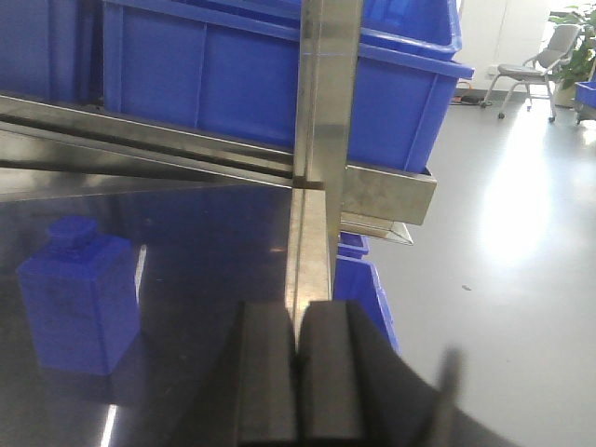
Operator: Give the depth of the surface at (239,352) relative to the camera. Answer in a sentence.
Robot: The picture puts the surface at (239,352) at a depth of 93 millimetres.
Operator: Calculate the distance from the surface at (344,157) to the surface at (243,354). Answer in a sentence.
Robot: The real-world distance between the surface at (344,157) and the surface at (243,354) is approximately 462 millimetres.
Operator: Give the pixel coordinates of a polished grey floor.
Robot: (503,242)
